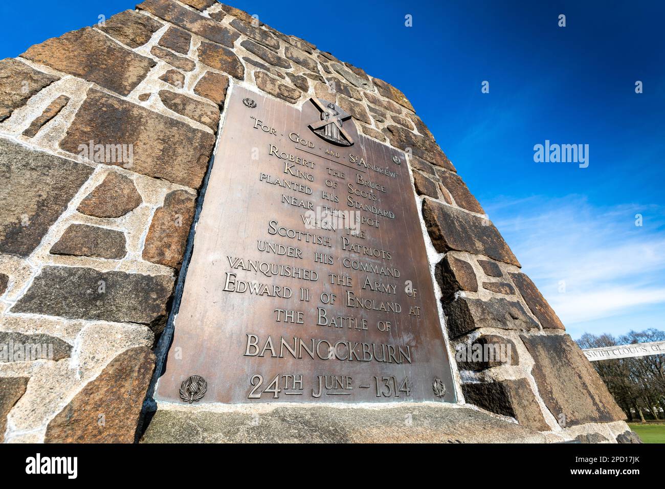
**Question:** what depth is the stone base of monument at
A rough figure will do.
**Answer:** 101 centimetres

**Question:** what depth is the brown stone block located at column 97, row 295 at
A rough figure will do.
**Answer:** 92 centimetres

**Question:** what depth is the saltire emblem on plaque located at column 331, row 123 at
A rough figure will do.
**Answer:** 178 centimetres

